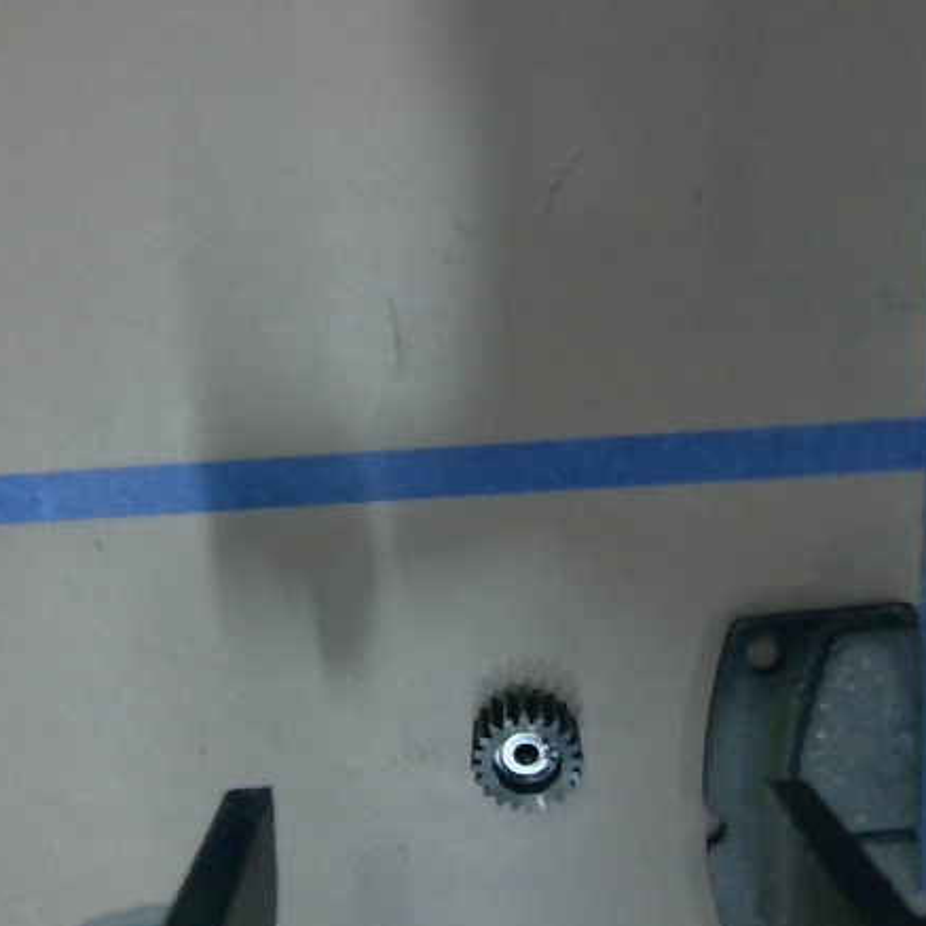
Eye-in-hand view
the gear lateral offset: right by 0.5 cm
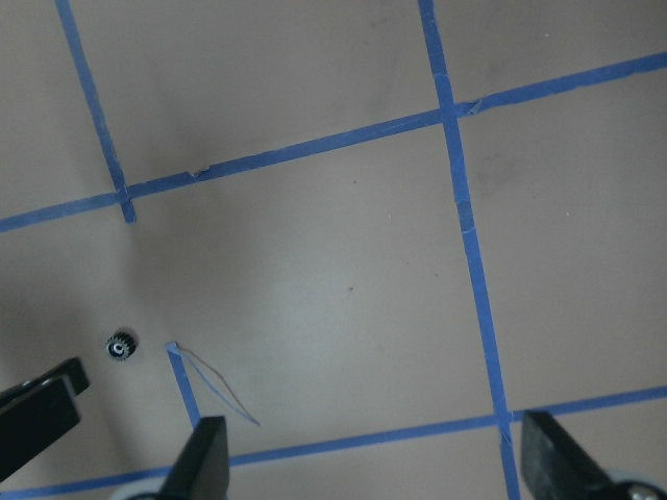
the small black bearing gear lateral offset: left by 18.6 cm
